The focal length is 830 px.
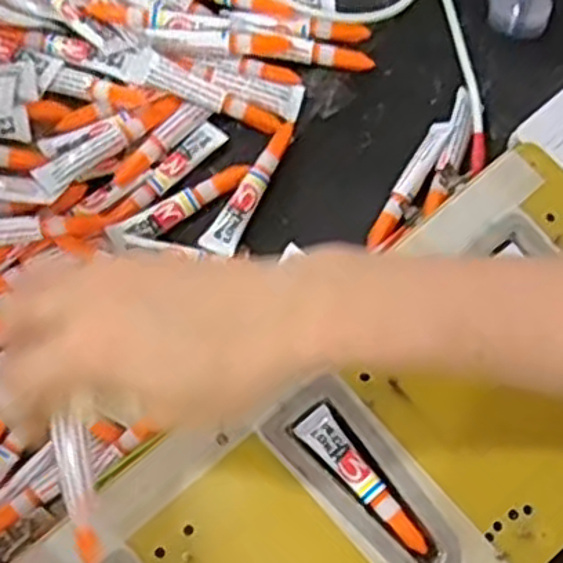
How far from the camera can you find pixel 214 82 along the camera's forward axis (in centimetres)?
49.9

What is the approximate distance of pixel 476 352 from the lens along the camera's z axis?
0.294m

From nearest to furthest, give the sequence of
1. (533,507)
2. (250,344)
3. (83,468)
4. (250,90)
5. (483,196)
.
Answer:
1. (250,344)
2. (83,468)
3. (533,507)
4. (483,196)
5. (250,90)

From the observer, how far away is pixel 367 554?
0.384m

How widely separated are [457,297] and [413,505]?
0.142 meters

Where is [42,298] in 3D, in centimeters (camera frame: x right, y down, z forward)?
(-9.0, 0.7, 32.3)

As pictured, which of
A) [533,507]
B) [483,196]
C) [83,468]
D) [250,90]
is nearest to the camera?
[83,468]

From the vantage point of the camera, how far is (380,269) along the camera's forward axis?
11.78 inches

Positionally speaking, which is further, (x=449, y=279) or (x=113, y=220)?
(x=113, y=220)

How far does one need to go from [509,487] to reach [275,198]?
0.691 feet

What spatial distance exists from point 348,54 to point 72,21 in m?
0.162

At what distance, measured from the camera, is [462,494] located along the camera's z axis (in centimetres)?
39.1

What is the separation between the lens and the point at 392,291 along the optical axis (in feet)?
0.969

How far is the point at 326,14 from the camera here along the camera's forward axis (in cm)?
51.8

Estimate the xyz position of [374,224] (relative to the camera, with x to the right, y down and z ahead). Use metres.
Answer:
(0.053, -0.031, 0.471)

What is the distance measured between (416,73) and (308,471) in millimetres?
254

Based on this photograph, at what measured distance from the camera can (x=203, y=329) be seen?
29.7 cm

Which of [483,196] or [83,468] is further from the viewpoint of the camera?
[483,196]

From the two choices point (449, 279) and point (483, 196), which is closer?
point (449, 279)

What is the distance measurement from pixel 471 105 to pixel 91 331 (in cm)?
28.4

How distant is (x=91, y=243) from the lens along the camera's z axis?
0.471 meters

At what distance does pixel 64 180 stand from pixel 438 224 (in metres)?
0.207

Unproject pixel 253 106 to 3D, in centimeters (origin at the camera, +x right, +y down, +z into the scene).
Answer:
(-1.5, -10.0, 49.9)
